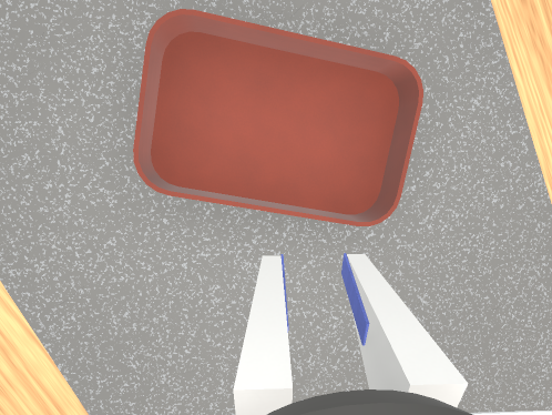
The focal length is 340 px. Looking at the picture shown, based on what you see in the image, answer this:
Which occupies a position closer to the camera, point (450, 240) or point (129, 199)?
point (129, 199)

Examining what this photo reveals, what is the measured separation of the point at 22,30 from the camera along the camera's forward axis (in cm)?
18.1

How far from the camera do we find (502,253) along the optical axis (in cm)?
22.8

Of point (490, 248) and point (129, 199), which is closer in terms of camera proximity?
point (129, 199)

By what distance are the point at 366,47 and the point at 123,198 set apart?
168 millimetres

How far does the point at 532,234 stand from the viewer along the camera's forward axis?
0.748ft

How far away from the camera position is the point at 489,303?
23.3 cm

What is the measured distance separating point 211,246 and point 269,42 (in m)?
0.12

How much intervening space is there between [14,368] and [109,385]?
0.187 feet

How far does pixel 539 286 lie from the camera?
0.23m

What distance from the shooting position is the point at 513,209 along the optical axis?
224mm

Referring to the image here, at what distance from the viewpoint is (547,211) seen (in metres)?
0.23

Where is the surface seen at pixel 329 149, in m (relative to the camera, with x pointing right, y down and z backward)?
(0.032, -0.035, -0.203)

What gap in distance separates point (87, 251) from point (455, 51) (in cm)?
25.1

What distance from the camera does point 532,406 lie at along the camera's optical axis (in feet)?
0.82

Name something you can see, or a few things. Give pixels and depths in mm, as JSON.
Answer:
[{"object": "tray", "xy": [274, 120], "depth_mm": 197}]

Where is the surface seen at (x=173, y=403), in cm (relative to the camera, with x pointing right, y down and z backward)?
(-6.7, 12.8, -22.3)

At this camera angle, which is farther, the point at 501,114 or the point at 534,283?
the point at 534,283
